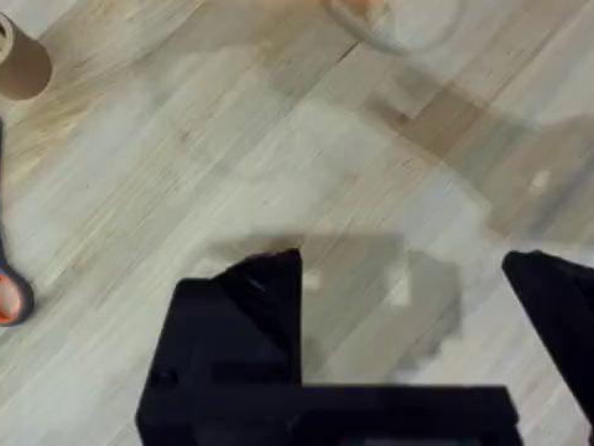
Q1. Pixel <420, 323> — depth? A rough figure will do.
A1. 40 centimeters

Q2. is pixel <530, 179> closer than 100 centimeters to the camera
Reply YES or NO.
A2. YES

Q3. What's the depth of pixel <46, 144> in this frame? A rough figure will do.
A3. 43 centimeters

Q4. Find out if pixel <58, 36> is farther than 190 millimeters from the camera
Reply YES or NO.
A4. YES

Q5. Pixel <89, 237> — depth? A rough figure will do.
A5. 42 centimeters

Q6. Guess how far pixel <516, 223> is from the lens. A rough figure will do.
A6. 41 centimeters

